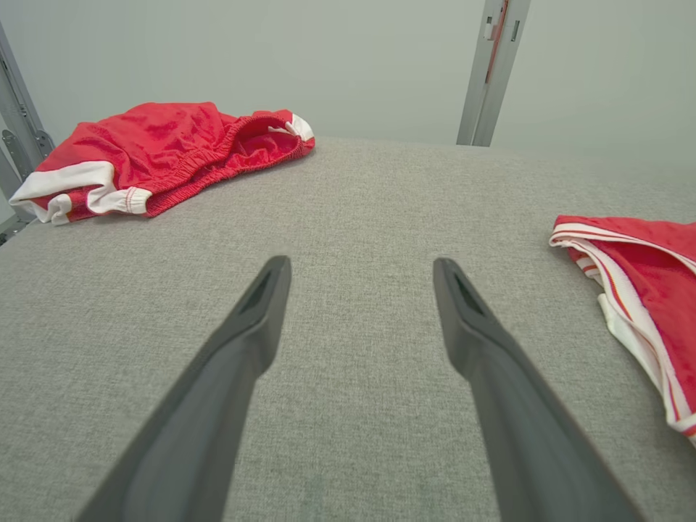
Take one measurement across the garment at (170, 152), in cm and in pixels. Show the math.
Real size ≈ 29.3 cm
Edges: (10, 202), (295, 114)
Size in pixels = √((295 - 10)² + (202 - 114)²) = 298 px
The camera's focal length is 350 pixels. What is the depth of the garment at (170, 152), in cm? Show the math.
Depth = focal length × real size / size in pixels = 350 × 29.3 / 298 = 34.4 cm
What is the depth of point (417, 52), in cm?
68.5
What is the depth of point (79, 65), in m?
0.740
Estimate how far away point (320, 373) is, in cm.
19.7
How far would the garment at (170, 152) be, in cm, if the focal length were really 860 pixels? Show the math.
Depth = focal length × real size / size in pixels = 860 × 29.3 / 298 = 84.6 cm
